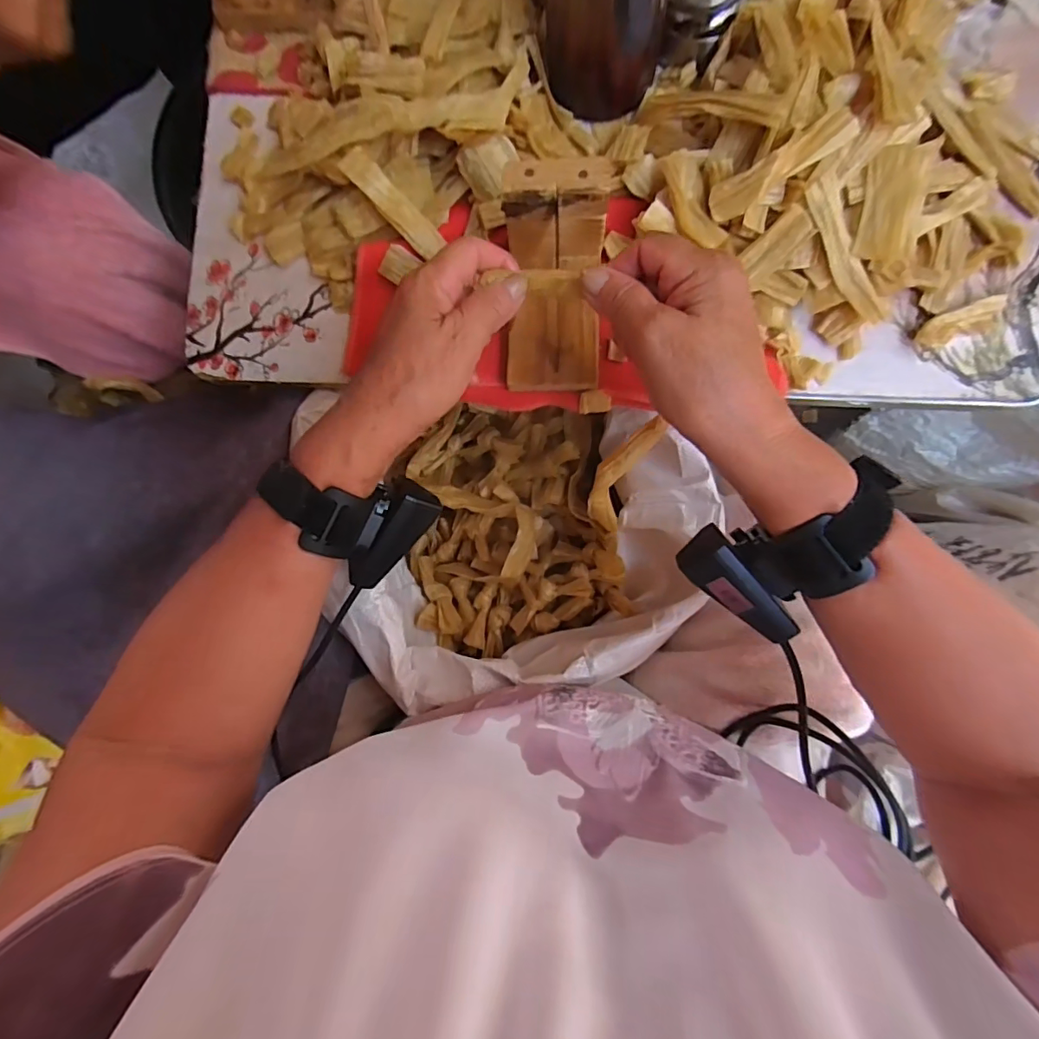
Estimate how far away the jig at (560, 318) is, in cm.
31.2
